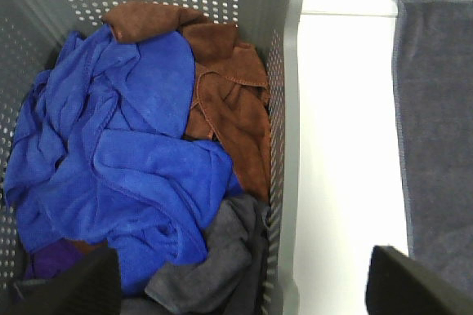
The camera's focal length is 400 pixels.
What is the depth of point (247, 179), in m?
0.417
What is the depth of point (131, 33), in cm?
40.5
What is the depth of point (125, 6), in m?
0.414
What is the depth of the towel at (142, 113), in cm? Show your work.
Real size ≈ 23.0 cm
Edge pixels: (88, 242), (177, 32)
Size in the image = √((177 - 88)² + (242 - 32)²) = 228 px
Depth = focal length · real size / size in the image = 400 · 23.0 / 228 = 40.4 cm
